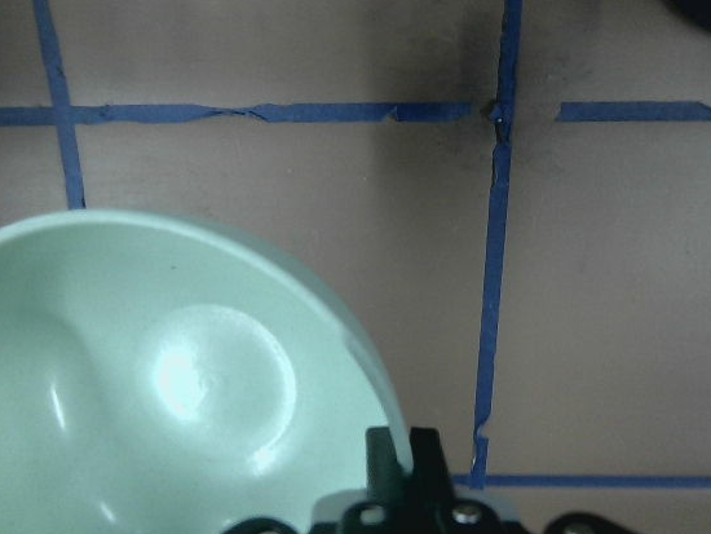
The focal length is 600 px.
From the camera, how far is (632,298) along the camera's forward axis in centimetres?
34.6

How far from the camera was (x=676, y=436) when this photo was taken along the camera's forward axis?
1.242 ft

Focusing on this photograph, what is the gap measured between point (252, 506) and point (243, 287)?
0.255ft

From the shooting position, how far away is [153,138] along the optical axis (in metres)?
0.33

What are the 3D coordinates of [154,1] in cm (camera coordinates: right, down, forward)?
(-10.2, -13.5, 30.0)

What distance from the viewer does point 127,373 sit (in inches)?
8.11

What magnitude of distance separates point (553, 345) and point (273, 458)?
0.693 feet

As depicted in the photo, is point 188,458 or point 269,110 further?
point 269,110

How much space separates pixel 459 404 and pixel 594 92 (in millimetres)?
199

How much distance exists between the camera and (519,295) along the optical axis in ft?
1.15

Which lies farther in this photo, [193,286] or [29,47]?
[29,47]

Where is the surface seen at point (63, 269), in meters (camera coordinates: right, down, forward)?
(-0.087, 0.001, 0.179)

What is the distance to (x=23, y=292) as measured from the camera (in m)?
0.18

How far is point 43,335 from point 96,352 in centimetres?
1.7

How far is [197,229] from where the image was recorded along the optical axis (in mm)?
162

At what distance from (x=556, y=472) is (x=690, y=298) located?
14.1cm

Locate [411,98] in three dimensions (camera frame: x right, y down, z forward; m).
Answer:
(0.030, -0.089, 0.311)

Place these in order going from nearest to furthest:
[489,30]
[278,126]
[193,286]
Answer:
[193,286] < [489,30] < [278,126]

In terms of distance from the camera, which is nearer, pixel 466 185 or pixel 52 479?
pixel 52 479

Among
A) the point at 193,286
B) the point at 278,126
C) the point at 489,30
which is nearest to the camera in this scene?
the point at 193,286

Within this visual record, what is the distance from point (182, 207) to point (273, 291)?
0.581 ft

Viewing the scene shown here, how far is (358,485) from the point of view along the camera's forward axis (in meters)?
0.18

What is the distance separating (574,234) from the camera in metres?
0.33
